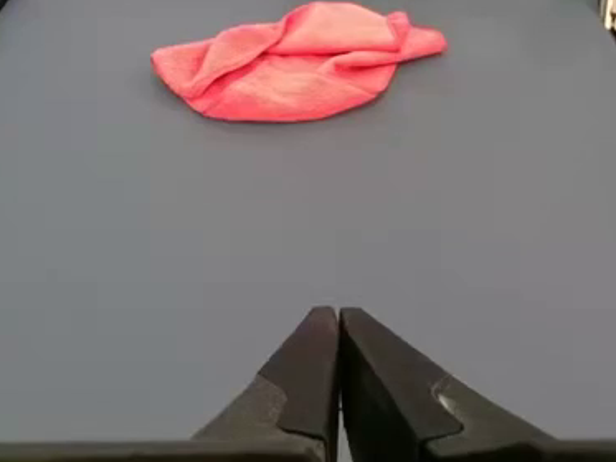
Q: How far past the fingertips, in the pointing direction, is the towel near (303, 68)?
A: 425 millimeters
